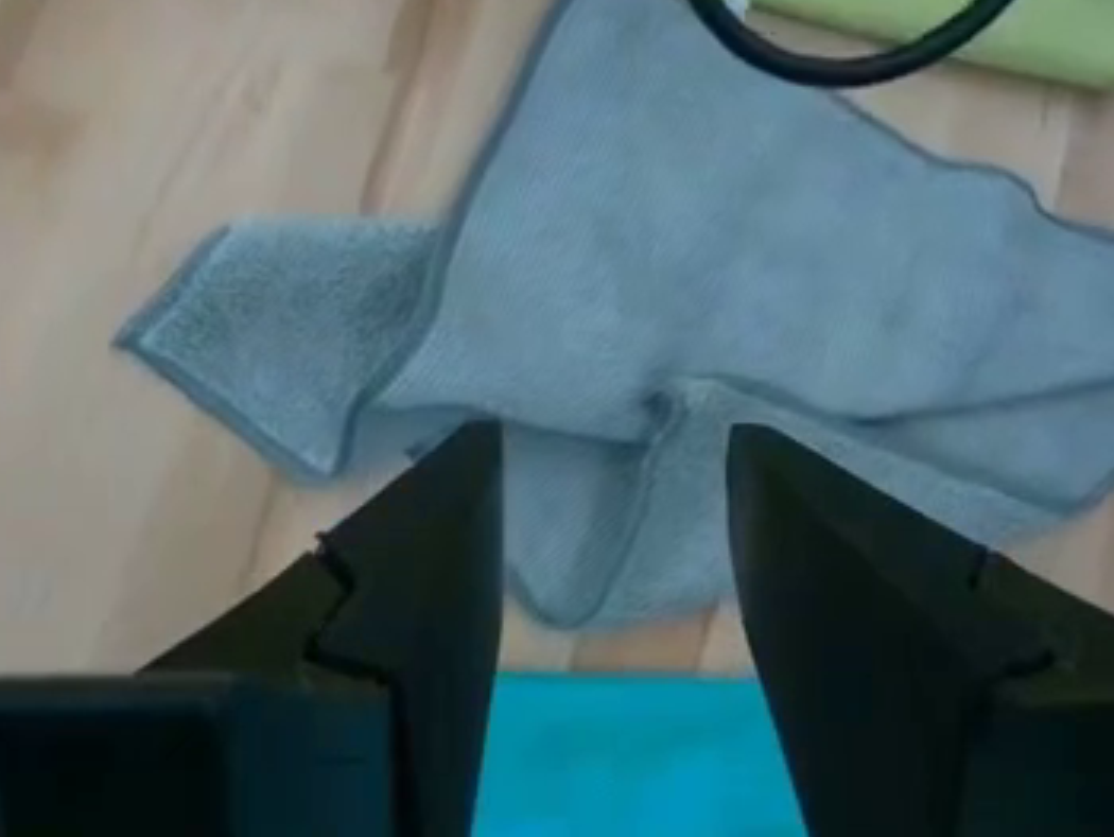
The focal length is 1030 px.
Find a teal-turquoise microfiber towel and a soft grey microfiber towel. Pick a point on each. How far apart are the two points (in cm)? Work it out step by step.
Teal-turquoise microfiber towel: pixel (631, 755), depth ≈ 30.3 cm
Soft grey microfiber towel: pixel (711, 262), depth ≈ 33.6 cm
Gap in the image plane ≈ 14.9 cm
Depth gap = 33.6 - 30.3 = 3.3 cm
Total distance = √(gap in the image plane² + depth gap²) = √(14.9² + 3.3²) = 15.3 cm
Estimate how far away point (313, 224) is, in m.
0.305
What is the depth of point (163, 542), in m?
0.285
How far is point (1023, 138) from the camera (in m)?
0.376
